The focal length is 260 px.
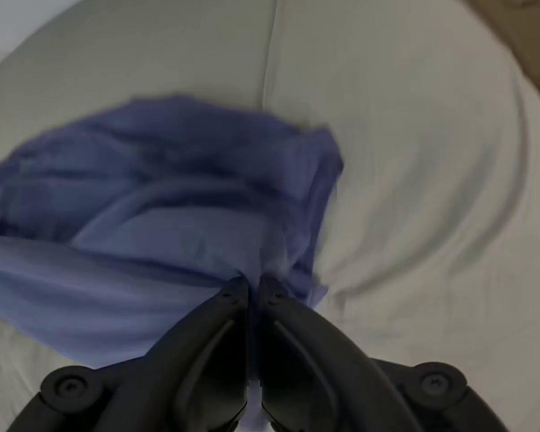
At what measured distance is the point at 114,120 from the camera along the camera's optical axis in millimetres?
227

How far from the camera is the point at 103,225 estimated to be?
192mm

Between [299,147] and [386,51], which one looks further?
[386,51]

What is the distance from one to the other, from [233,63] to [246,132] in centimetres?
9.3

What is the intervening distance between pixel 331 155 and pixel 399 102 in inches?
3.47

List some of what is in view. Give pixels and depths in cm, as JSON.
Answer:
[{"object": "shirt", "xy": [145, 201], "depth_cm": 19.3}]

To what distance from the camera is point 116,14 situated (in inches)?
11.89

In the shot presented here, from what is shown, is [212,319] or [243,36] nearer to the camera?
[212,319]

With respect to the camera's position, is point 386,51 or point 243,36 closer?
point 386,51

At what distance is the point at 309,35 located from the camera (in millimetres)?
225

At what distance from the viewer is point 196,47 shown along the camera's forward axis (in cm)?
24.4

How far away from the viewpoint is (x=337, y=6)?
232 millimetres

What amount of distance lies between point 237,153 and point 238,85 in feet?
0.265

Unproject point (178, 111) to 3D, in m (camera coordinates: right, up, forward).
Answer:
(-0.085, 0.096, 0.216)

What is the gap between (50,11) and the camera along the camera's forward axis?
387 mm

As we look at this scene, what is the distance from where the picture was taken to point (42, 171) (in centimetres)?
22.7

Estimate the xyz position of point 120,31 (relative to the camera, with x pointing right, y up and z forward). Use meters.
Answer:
(-0.235, 0.282, 0.283)

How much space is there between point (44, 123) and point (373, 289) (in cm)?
45.2
